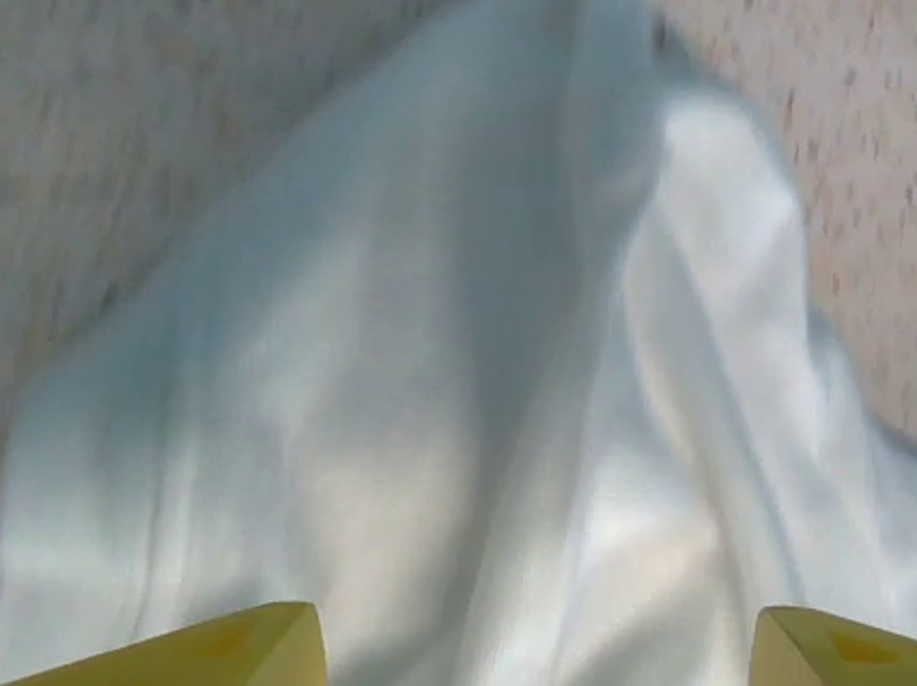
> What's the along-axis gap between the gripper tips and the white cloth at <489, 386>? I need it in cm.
approximately 6.7cm
